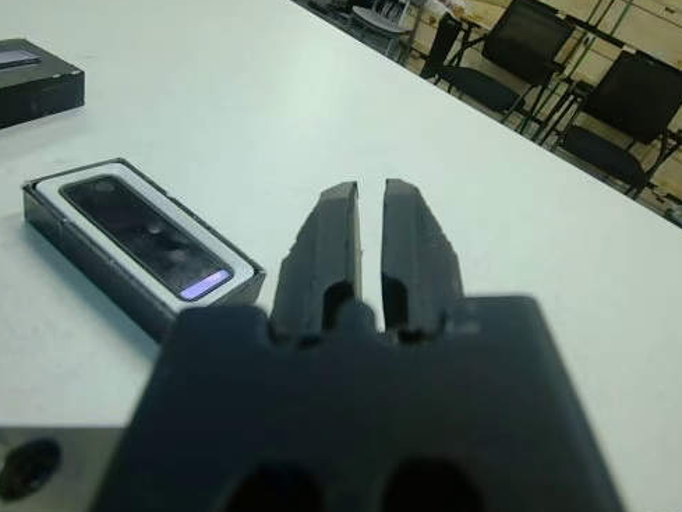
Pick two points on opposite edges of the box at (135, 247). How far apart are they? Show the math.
Physical size: about 5.2 cm
Endpoints: (102, 289), (174, 199)
Apparent size = sqrt((174 - 102)^2 + (289 - 199)^2) = 115 px
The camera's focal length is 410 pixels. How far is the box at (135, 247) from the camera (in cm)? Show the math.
Distance from the camera = focal length * physical size / apparent size = 410 * 5.2 / 115 = 18.5 cm
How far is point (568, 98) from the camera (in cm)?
229.6
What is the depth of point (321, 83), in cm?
48.1
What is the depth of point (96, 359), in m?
0.157
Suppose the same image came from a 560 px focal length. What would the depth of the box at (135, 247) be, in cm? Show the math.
Distance from the camera = focal length * physical size / apparent size = 560 * 5.2 / 115 = 25.3 cm
